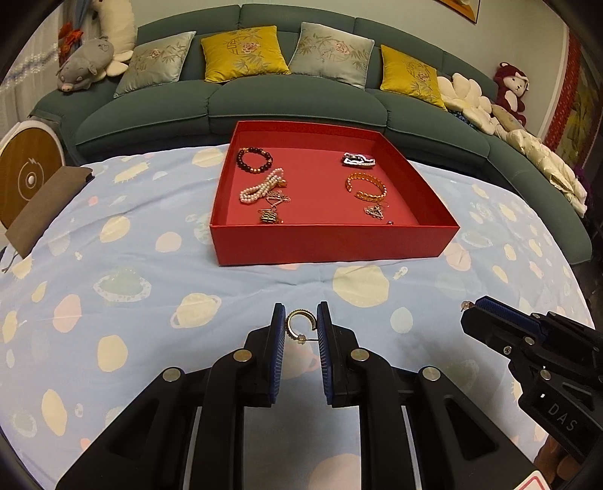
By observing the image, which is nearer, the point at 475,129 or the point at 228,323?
the point at 228,323

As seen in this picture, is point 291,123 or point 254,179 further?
point 291,123

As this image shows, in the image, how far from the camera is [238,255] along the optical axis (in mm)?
191

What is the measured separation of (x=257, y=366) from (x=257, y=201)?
8.27 inches

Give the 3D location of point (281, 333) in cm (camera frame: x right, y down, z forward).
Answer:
(-0.9, 3.6, 10.1)

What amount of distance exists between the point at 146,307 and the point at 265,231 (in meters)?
0.122

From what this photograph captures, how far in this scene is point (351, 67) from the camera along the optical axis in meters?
0.895

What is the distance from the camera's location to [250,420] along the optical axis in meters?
0.124

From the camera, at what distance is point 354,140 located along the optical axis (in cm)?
35.7

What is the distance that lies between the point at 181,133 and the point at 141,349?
866 mm

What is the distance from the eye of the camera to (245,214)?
9.58 inches

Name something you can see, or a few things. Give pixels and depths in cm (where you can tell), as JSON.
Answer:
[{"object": "dark bead bracelet", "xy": [254, 159]}, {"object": "gold hoop earring", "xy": [300, 326]}, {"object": "red tray", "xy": [332, 241], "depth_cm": 19.2}]

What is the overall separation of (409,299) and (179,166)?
0.343 metres

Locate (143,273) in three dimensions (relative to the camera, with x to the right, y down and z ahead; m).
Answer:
(-0.150, 0.018, 0.183)

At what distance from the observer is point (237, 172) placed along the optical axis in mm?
294

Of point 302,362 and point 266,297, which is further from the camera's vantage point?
point 266,297

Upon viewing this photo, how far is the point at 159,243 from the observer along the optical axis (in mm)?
207

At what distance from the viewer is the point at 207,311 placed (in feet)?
0.562
